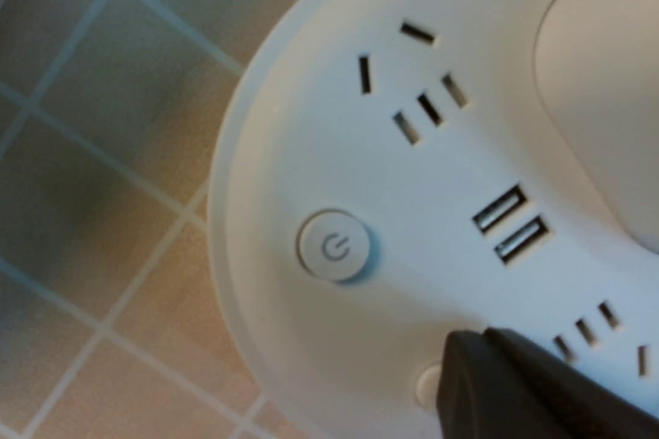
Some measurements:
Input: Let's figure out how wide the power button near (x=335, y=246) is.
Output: 16 millimetres
